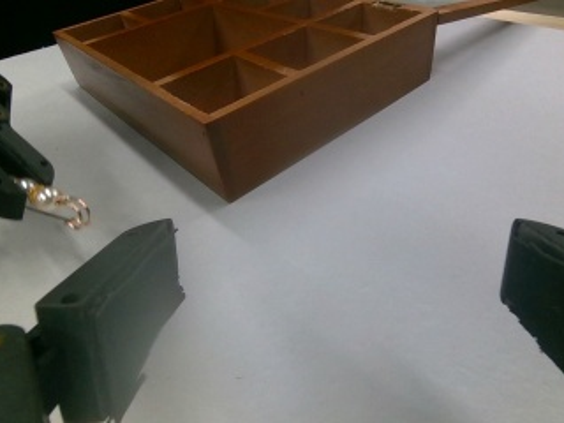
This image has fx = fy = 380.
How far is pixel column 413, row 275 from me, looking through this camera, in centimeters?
16.1 centimeters
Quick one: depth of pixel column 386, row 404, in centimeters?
12.6 centimeters
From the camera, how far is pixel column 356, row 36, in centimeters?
24.1 centimeters
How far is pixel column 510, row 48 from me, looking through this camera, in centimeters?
31.1 centimeters
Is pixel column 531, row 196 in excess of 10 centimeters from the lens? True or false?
True
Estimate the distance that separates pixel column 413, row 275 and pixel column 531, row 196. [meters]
0.081 meters
